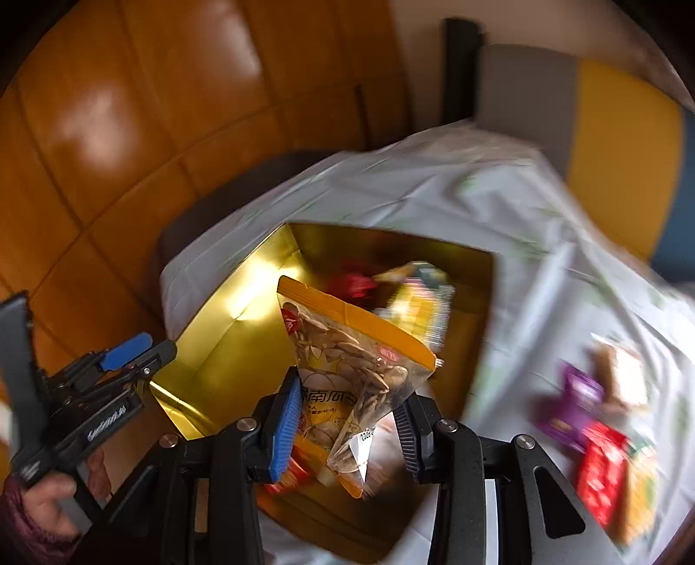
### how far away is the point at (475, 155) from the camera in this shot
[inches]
around 19 inches

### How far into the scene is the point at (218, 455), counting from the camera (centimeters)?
around 6 centimeters

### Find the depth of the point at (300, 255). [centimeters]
around 37 centimeters

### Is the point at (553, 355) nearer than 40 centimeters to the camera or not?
yep

